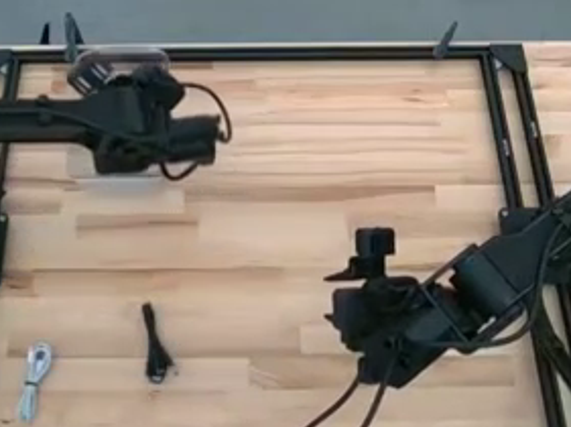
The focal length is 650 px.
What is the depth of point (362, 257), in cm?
76.0
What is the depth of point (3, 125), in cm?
67.9
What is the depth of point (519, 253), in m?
0.63
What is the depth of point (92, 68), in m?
0.84
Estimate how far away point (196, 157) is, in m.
0.81
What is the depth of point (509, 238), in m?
0.64
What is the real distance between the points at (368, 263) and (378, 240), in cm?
3.0
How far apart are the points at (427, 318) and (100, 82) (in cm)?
49.7
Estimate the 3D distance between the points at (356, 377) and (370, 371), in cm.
2.1
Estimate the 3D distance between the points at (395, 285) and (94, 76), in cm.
45.8
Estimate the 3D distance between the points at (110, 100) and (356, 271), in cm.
35.3
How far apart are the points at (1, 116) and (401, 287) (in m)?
0.48
